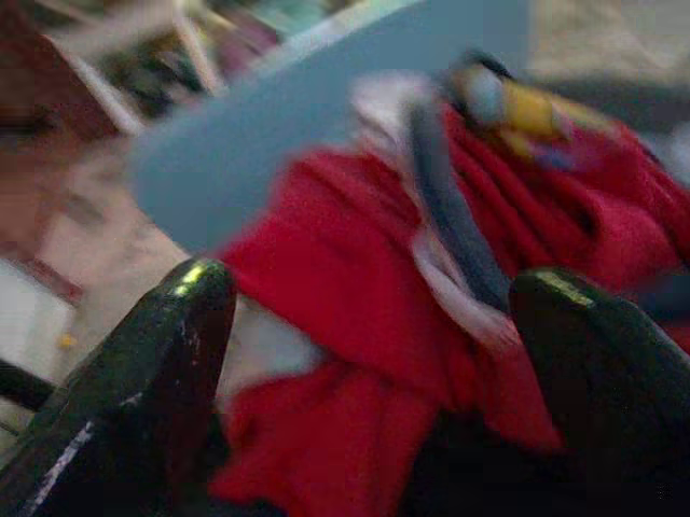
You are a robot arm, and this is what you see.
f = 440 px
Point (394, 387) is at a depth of 173 mm.
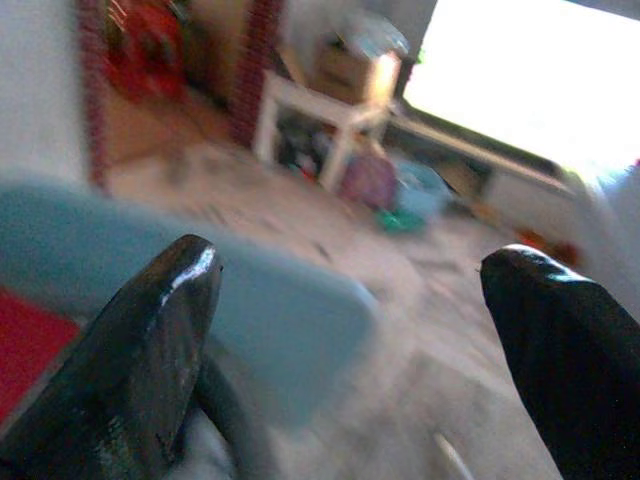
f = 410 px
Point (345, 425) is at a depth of 930 mm.
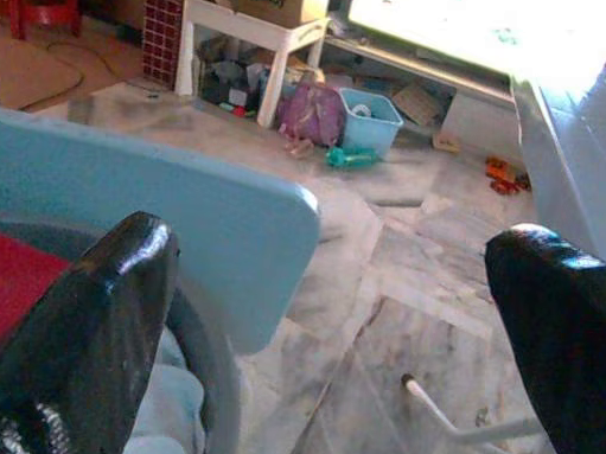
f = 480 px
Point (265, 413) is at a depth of 936 mm.
